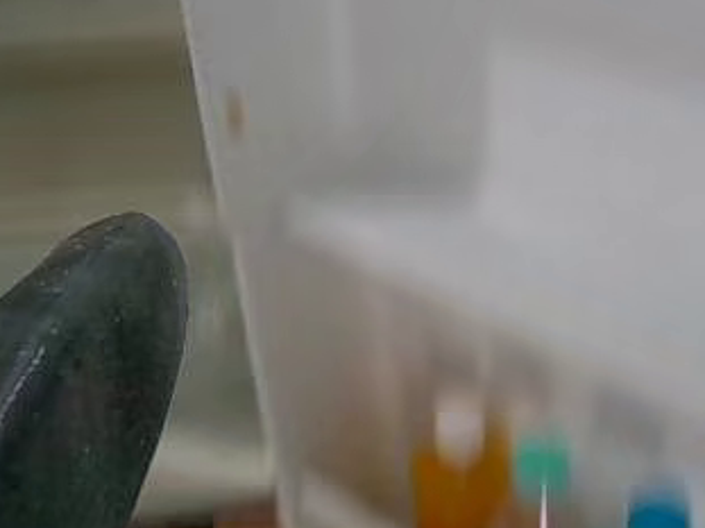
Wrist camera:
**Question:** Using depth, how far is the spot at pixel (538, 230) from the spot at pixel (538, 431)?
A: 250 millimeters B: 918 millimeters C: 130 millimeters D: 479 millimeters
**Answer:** C

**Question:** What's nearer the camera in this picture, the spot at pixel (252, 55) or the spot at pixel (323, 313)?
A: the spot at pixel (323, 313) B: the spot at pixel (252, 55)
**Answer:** B

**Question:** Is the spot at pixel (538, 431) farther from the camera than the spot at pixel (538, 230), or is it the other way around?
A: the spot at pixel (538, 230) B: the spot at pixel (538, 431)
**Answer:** B

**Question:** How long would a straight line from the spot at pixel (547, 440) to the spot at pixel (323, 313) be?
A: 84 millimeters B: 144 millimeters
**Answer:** B

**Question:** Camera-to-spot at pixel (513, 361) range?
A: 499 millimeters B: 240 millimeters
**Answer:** A

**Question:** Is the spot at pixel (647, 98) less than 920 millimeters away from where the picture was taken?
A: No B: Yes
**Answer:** B

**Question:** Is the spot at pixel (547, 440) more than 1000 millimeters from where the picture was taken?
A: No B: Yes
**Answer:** A

